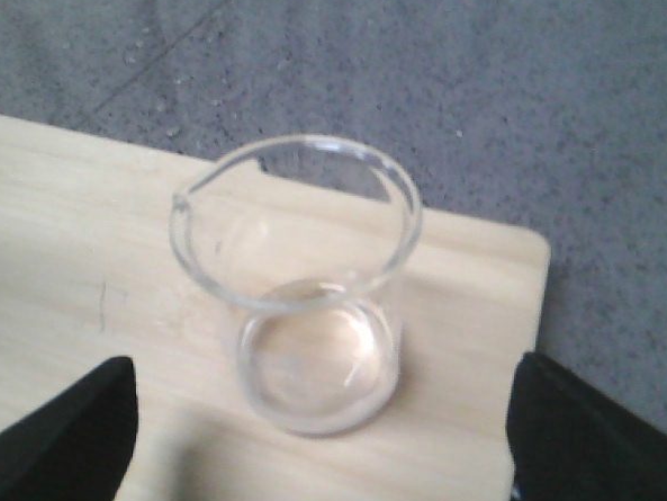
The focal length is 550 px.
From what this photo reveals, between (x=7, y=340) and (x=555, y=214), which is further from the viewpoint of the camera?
(x=555, y=214)

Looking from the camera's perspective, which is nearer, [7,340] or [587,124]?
[7,340]

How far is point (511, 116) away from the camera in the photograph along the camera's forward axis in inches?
10.13

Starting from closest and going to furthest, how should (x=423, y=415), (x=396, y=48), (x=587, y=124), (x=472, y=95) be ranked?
(x=423, y=415)
(x=587, y=124)
(x=472, y=95)
(x=396, y=48)

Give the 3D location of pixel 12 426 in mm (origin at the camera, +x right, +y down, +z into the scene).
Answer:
(-49, 27, 85)

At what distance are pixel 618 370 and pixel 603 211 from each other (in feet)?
0.235

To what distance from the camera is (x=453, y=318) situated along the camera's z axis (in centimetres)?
15.8

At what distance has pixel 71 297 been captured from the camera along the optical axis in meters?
0.169

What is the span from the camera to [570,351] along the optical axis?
0.169m

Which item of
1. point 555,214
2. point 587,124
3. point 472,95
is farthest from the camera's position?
point 472,95

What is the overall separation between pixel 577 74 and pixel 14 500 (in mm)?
292

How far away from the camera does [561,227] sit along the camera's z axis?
20.6cm

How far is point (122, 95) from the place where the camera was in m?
0.283

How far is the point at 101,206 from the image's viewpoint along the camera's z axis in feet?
0.647

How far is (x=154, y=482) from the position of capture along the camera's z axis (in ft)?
0.427

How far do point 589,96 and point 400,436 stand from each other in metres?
0.207

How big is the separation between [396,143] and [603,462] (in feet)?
0.593

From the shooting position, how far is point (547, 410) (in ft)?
0.331

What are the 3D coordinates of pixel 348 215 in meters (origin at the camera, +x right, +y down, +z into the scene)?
(0.005, -0.012, 0.190)

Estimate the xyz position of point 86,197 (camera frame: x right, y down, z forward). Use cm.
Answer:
(-9.0, -1.9, 20.1)

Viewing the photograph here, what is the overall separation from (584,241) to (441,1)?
213 millimetres

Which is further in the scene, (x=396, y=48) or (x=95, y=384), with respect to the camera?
(x=396, y=48)

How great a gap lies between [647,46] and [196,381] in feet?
0.956
